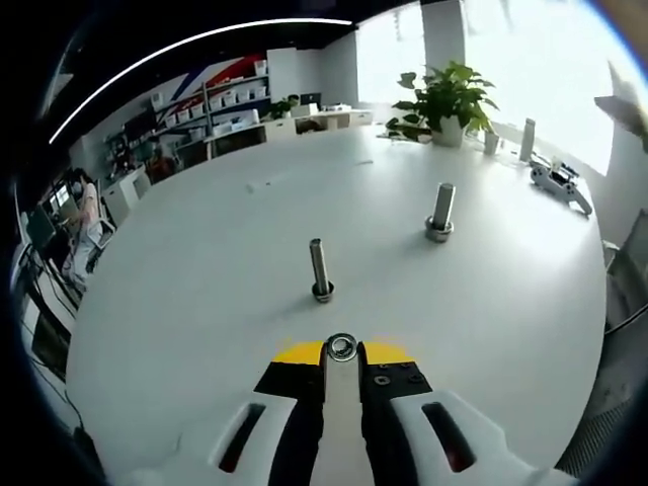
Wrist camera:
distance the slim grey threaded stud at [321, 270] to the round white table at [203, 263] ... 177 millimeters.
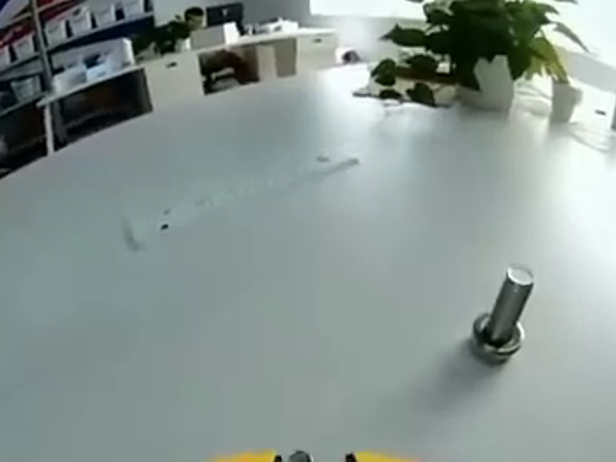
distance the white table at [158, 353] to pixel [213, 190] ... 253 millimeters.
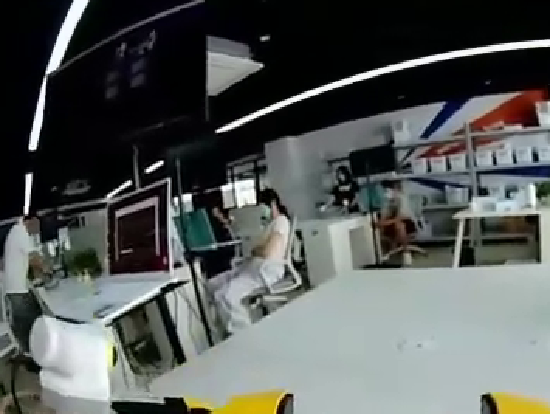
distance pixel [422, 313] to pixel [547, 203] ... 2769 millimeters.
